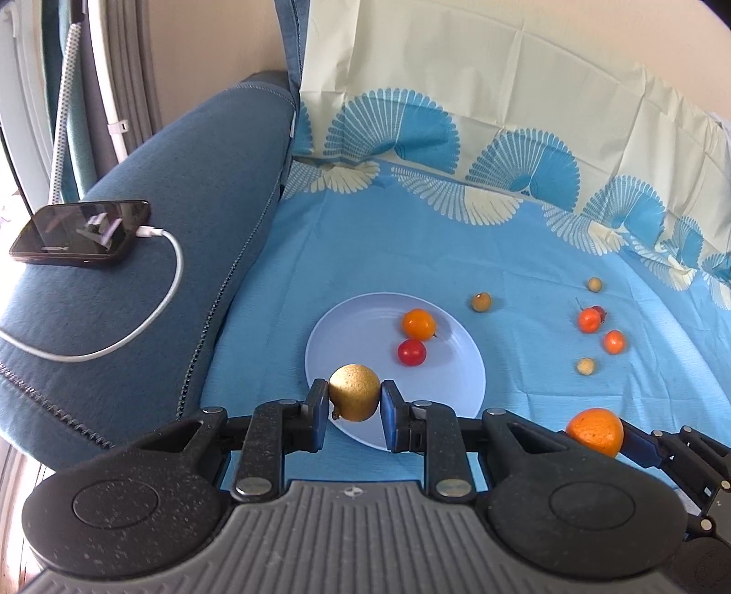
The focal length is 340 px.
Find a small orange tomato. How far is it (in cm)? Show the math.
Pixel: (420, 326)
Edge pixels: (409, 311), (428, 339)
Size in the image = √((428 - 409)² + (339 - 311)²) = 34 px
Actual size ≈ 3.9 cm
Depth = focal length × actual size / size in the image = 340 × 3.9 / 34 = 39.0 cm
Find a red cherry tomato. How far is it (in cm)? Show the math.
Pixel: (412, 351)
Edge pixels: (397, 352), (426, 352)
Size in the image = 426 - 397 = 29 px
Actual size ≈ 3.2 cm
Depth = focal length × actual size / size in the image = 340 × 3.2 / 29 = 37.5 cm
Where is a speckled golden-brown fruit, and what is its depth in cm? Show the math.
Pixel: (354, 388)
Edge pixels: (354, 363), (354, 421)
Size in the image = 421 - 363 = 58 px
Actual size ≈ 2.4 cm
Depth = focal length × actual size / size in the image = 340 × 2.4 / 58 = 14.1 cm
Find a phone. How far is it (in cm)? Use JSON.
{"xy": [77, 234], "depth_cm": 21.3}
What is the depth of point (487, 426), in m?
0.088
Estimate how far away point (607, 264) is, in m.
0.539
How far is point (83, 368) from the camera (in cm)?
17.3
